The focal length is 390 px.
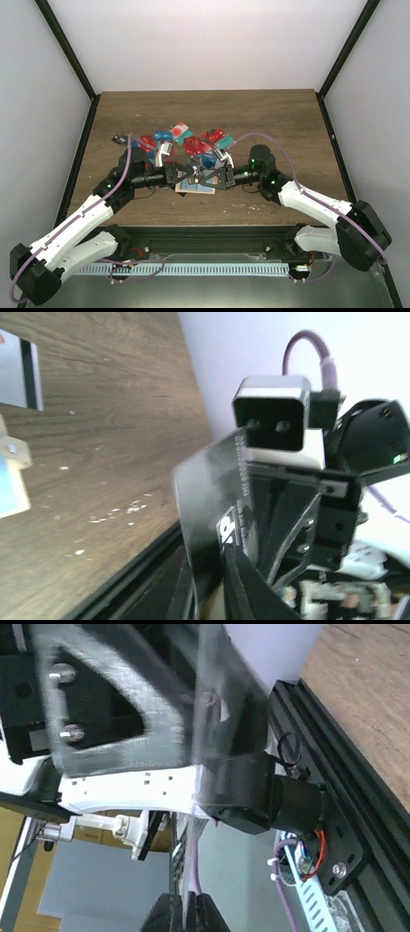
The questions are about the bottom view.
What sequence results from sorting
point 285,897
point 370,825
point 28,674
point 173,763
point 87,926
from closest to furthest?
1. point 173,763
2. point 28,674
3. point 370,825
4. point 285,897
5. point 87,926

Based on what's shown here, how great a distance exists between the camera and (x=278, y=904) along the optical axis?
1.663 feet

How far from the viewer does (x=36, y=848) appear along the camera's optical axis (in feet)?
2.811

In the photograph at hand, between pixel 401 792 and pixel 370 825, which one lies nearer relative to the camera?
pixel 401 792

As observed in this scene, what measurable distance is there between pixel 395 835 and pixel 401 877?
0.039 metres

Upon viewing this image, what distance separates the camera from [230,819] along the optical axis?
1.348 ft

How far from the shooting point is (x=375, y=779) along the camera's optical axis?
1.327ft

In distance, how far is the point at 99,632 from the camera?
0.113m

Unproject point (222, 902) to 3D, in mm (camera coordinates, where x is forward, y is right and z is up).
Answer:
(679, 30, -216)

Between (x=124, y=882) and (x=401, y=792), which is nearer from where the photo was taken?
(x=401, y=792)

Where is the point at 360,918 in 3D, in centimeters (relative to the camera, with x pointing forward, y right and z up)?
(36.7, 14.4, -13.0)

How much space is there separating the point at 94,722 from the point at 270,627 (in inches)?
22.48

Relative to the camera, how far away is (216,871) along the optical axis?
2.438 ft

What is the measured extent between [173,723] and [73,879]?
3.774m

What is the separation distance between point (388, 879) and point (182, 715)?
321 mm

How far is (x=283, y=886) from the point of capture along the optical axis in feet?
1.658

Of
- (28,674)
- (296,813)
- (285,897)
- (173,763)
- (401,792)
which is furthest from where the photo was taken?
(285,897)

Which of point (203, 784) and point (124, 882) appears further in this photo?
point (124, 882)

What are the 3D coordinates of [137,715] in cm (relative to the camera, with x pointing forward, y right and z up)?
(14.0, -2.5, 2.3)

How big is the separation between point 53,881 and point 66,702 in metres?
3.776

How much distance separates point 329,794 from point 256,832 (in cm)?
9.4

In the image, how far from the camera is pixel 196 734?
0.098 metres

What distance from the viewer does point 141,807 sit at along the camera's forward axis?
443 mm
